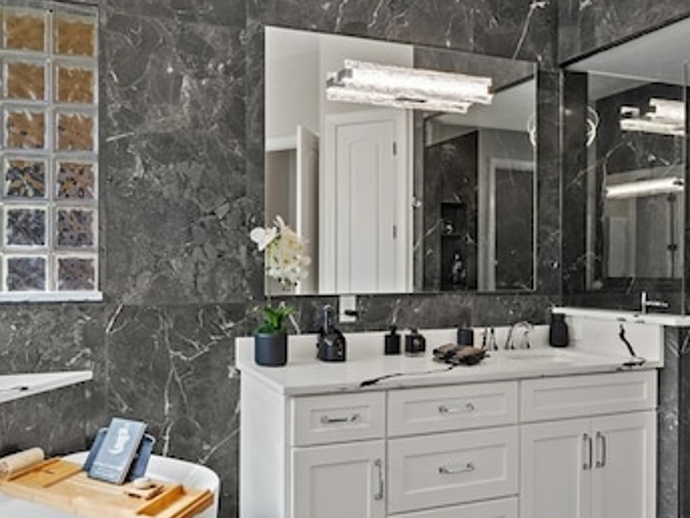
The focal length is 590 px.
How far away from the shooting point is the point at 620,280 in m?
3.15

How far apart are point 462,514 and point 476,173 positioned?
1.54m

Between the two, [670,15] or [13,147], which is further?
[670,15]

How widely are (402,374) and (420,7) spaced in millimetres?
1713

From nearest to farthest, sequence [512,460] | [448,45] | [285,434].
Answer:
1. [285,434]
2. [512,460]
3. [448,45]

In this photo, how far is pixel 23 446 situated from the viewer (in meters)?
1.98

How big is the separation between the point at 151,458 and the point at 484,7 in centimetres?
256

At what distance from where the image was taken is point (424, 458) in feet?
7.31

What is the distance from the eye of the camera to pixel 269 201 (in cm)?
248

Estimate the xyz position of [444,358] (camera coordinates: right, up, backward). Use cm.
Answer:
(40, -42, -258)

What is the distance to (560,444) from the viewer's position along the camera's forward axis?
252 cm

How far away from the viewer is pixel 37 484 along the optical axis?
1.77 m

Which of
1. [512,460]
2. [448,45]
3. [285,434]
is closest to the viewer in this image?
[285,434]

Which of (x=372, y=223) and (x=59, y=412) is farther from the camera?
(x=372, y=223)

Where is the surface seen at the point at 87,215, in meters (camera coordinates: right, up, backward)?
(-1.02, 0.17, -2.19)

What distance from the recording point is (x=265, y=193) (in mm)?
2476

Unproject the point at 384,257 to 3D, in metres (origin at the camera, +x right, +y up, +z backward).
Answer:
(0.16, 0.00, -2.72)

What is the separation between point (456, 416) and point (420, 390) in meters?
0.19

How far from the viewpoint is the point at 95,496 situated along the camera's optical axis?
5.66ft

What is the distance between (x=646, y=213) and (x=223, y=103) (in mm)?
2128

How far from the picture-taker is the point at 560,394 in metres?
2.52

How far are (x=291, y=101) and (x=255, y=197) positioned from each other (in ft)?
1.47

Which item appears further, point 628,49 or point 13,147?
point 628,49
